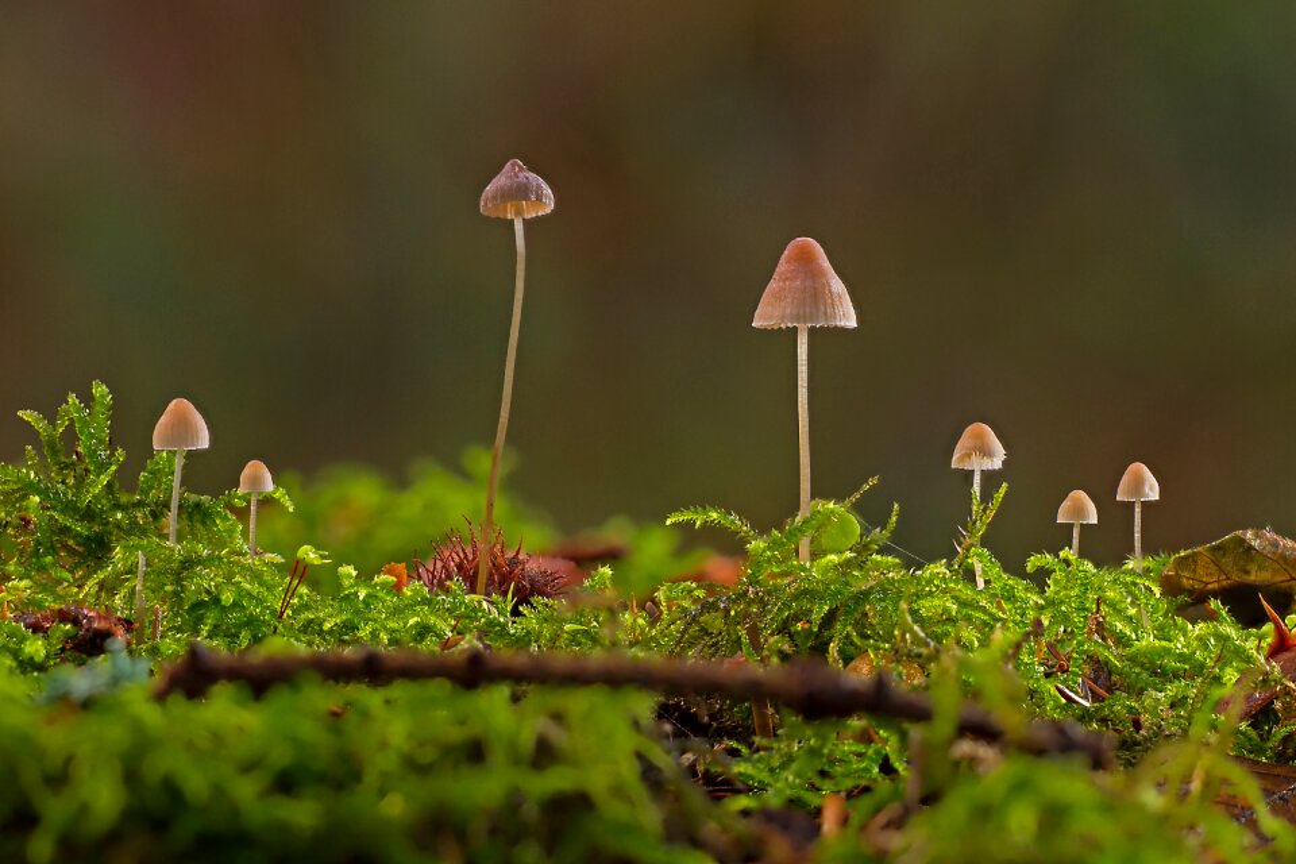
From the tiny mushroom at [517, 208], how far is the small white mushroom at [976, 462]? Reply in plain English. ~2.8 in
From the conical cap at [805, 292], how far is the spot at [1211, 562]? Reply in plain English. ~2.2 in
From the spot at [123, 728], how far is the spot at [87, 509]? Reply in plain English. ~2.6 in
